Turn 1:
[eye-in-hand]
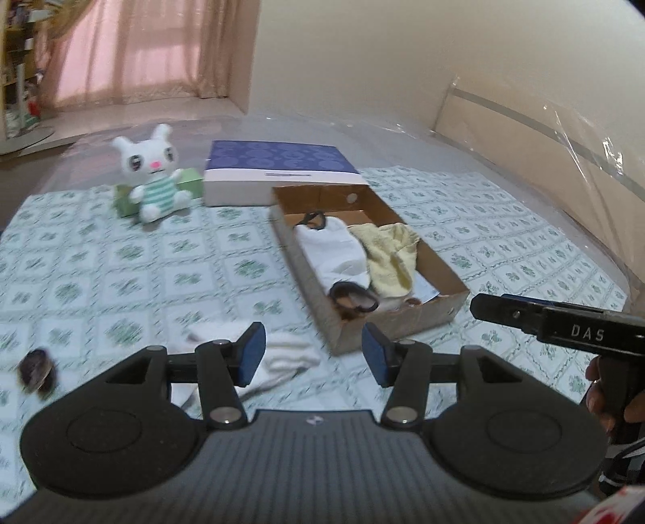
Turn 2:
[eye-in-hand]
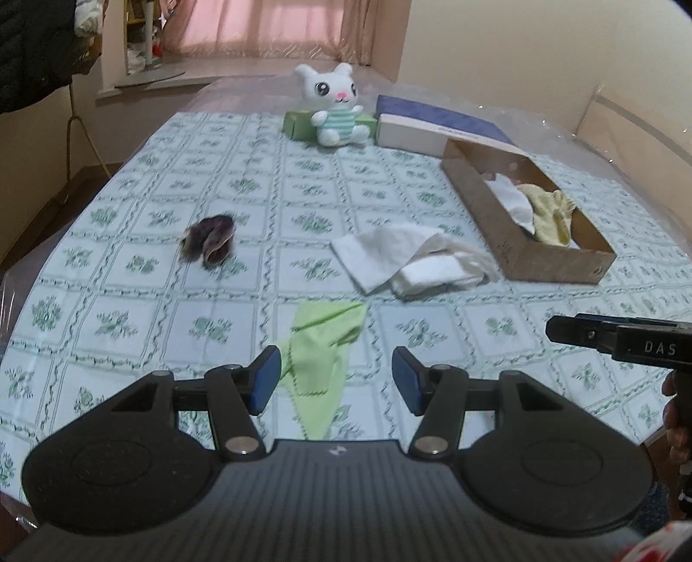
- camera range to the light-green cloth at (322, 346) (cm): 25.9
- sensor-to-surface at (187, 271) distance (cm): 32.1
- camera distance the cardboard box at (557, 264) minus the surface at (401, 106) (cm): -35.1
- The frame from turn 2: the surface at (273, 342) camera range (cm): 27.7
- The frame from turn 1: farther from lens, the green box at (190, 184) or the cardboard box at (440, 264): green box
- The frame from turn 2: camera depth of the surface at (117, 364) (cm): 22.8
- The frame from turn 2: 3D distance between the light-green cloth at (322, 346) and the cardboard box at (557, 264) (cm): 34.4
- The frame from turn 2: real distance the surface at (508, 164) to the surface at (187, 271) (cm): 66.3
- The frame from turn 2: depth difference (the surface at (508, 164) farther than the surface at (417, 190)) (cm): 9.7
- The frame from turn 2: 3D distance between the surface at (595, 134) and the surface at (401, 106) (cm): 153.1
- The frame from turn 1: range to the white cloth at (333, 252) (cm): 47.3
